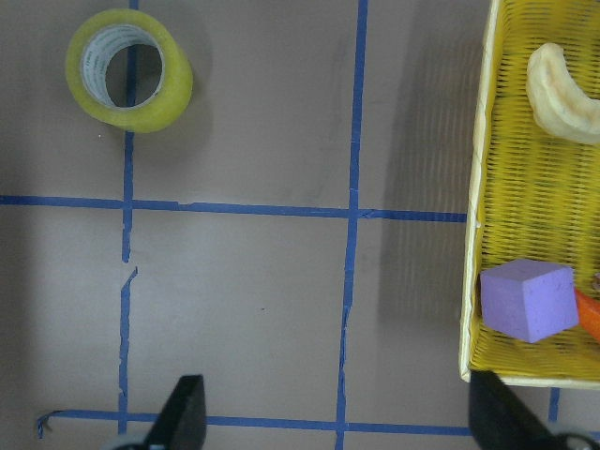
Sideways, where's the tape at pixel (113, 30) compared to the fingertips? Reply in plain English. 0.196 m to the left, more or less.
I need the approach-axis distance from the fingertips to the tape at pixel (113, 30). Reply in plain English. Looks like 0.280 m.
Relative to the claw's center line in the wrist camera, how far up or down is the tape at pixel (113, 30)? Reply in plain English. 0.219 m up.
